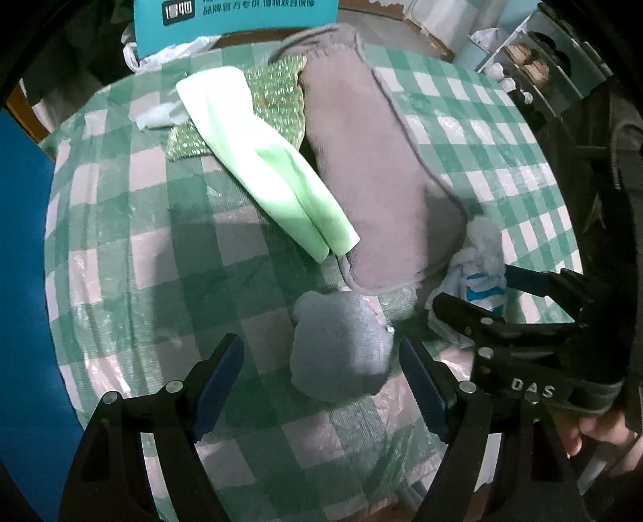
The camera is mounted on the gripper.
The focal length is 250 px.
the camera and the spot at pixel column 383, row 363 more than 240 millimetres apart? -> Nope.
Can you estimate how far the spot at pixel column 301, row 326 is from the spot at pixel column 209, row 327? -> 59 millimetres.
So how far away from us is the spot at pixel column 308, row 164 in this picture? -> 139 millimetres.
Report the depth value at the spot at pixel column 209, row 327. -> 132 millimetres.
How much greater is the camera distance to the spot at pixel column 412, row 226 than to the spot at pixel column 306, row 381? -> 39 millimetres.
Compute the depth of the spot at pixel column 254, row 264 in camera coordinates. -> 147 millimetres.
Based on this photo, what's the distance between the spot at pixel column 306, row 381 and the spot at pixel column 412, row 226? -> 112 millimetres.
